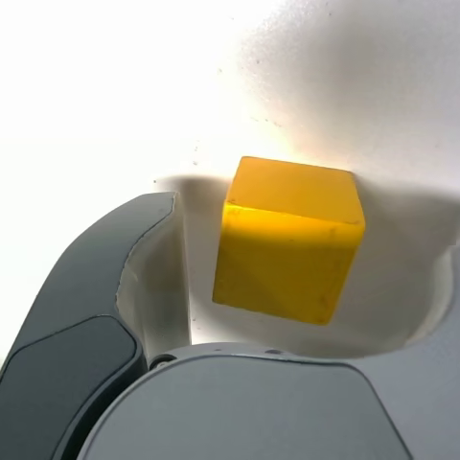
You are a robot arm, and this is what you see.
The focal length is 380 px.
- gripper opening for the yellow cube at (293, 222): 0.04 m
